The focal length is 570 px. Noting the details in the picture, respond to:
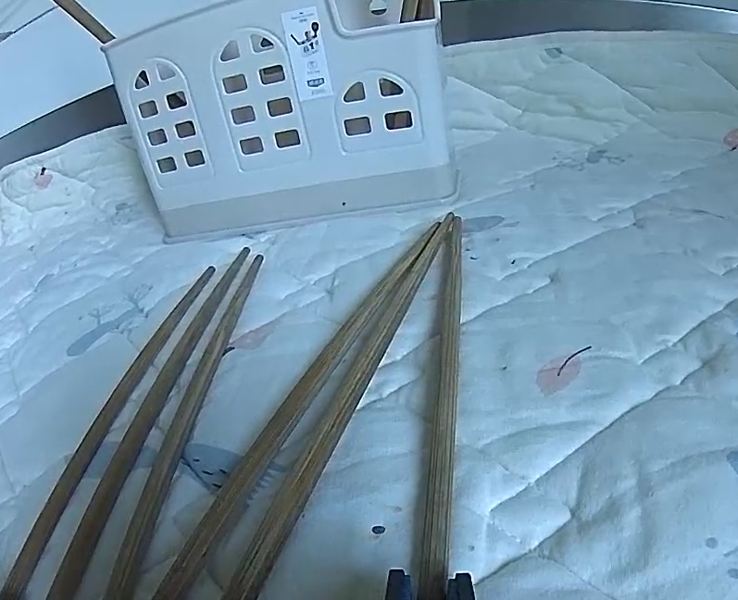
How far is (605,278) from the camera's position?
0.225 metres

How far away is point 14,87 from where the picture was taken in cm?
50.7

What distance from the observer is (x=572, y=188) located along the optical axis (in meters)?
0.316

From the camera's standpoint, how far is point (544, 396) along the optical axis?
0.169m

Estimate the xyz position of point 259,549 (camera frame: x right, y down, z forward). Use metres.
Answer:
(-0.030, 0.064, 0.137)

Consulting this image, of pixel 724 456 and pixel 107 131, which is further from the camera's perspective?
pixel 107 131

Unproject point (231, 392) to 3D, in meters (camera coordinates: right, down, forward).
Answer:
(-0.051, 0.032, 0.205)

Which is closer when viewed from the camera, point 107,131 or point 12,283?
point 12,283

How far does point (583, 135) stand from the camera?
1.295ft

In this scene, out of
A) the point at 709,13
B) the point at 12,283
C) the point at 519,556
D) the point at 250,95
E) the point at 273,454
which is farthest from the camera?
the point at 12,283

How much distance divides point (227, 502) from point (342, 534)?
0.038 m

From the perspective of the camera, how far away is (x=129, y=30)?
46.4 centimetres

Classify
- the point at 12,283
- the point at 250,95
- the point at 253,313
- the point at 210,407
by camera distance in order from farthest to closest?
the point at 12,283
the point at 250,95
the point at 253,313
the point at 210,407

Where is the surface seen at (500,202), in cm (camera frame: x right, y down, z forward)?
(7.2, -5.7, 31.2)

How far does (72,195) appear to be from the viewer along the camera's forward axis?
51.5 cm

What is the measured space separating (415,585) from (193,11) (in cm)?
29.9

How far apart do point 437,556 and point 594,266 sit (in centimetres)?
15.6

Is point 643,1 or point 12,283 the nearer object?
point 643,1

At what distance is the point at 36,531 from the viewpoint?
16.3 centimetres

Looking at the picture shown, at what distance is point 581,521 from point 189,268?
0.256 m

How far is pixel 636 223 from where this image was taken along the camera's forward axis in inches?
10.48

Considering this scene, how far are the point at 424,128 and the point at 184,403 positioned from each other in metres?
0.193

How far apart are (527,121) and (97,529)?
15.23 inches
